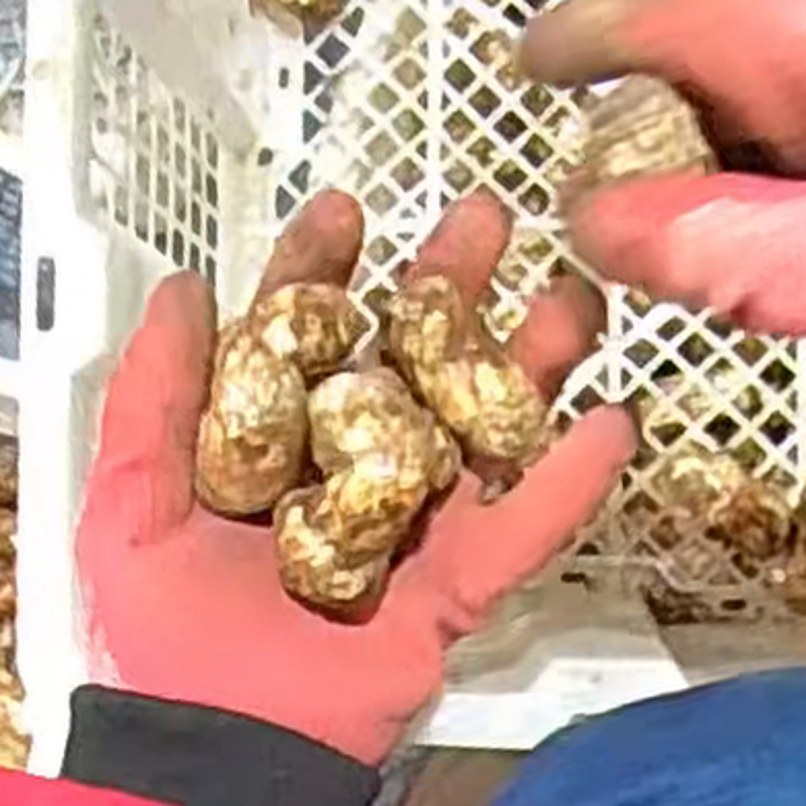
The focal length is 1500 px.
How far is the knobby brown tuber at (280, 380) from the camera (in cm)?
34.5
